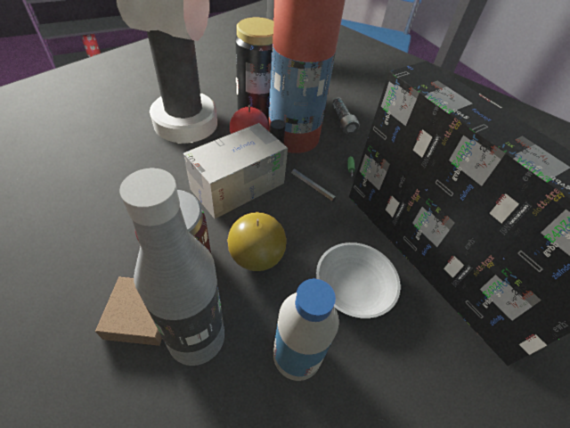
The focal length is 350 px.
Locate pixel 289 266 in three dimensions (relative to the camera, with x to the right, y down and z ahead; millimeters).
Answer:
(5, 65, 440)

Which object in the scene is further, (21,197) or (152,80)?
(152,80)

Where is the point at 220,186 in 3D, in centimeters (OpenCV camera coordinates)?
(-8.1, -3.4, 44.1)

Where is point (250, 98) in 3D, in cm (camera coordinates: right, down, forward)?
(-5.7, -19.2, 58.3)

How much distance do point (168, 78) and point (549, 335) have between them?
0.545 m

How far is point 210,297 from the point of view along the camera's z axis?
0.277 m

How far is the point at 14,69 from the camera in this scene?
2.197m

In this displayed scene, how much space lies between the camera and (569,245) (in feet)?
0.918

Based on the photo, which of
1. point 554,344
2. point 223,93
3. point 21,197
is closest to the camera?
point 554,344

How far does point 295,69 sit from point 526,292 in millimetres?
369

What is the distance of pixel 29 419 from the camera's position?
0.317m

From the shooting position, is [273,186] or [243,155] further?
[273,186]

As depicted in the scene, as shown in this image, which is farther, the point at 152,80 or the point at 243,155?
the point at 152,80

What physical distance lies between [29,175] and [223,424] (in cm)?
43.6

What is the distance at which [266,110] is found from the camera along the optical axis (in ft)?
1.982

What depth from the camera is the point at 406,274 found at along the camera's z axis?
446 mm

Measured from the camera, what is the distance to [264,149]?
1.548 ft

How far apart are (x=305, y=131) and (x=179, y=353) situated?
36.4cm

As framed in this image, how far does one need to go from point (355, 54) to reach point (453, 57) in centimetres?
106.4

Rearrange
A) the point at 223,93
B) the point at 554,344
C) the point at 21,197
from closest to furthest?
the point at 554,344 < the point at 21,197 < the point at 223,93

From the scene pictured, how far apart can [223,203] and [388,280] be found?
0.231 m

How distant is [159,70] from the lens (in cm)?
50.1

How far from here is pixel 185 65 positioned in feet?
1.629
